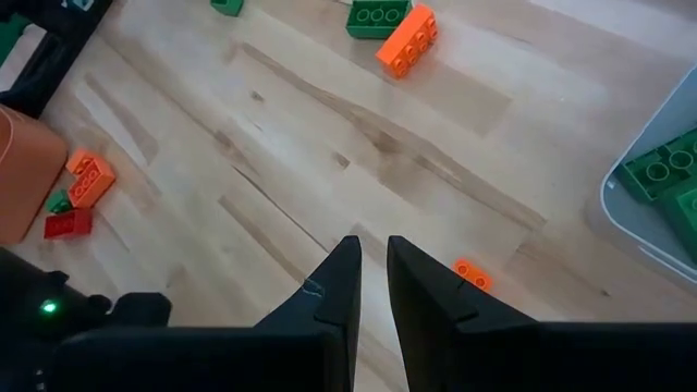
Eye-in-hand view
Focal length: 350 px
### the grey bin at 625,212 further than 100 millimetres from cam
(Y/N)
Y

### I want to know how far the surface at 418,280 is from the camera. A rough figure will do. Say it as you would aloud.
seventy-six millimetres

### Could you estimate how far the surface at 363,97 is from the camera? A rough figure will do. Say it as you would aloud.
three hundred seventy-three millimetres

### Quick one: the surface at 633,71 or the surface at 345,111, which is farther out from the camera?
the surface at 345,111

